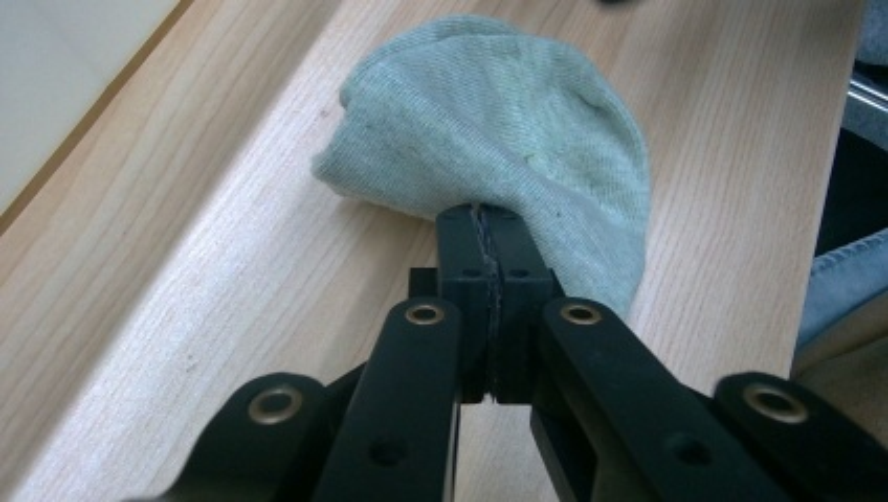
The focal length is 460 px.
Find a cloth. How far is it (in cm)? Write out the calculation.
Pixel: (463, 90)
Edges: (353, 75), (648, 204)
Size in pixels = √((648 - 353)² + (204 - 75)²) = 322 px
Physical size ≈ 7.8 cm
Distance = focal length × physical size / size in pixels = 460 × 7.8 / 322 = 11.1 cm
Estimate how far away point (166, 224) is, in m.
0.128
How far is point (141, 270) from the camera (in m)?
0.124
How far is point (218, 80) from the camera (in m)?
0.143
